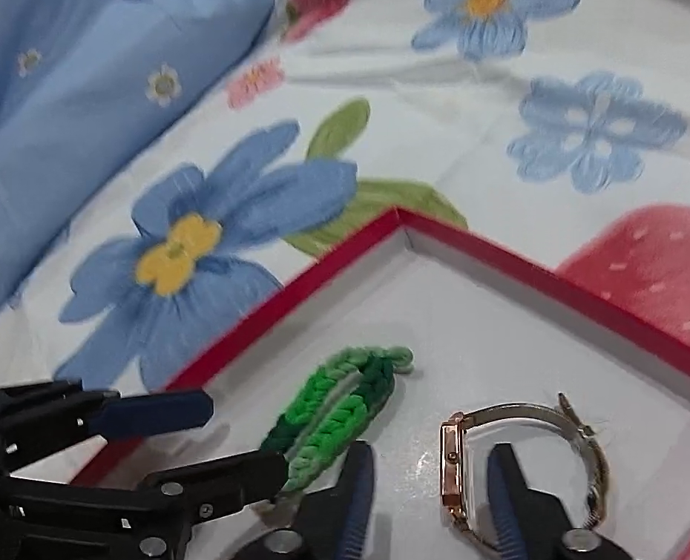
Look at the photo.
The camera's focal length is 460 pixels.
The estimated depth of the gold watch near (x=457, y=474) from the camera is 13.4cm.
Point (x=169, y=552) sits 9.0cm from the camera.
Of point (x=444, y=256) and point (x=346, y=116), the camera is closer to point (x=444, y=256).
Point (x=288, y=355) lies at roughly 23.1cm from the camera.
